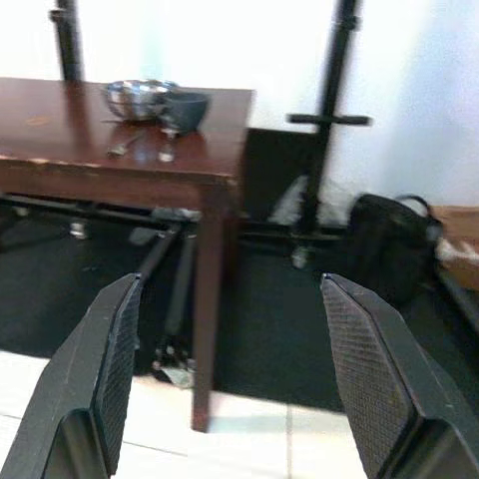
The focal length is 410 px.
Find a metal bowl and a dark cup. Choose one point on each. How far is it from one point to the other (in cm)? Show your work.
Metal bowl: at (135, 100), depth ~ 79.6 cm
Dark cup: at (186, 107), depth ~ 75.5 cm
Gap across the image ~ 10.3 cm
Depth gap = 79.6 - 75.5 = 4.1 cm
Distance = sqrt(gap across the image**2 + depth gap**2) = sqrt(10.3**2 + 4.1**2) = 11.1 cm
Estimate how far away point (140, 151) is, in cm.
68.5
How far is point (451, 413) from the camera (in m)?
0.065
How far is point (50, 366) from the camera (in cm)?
7.9
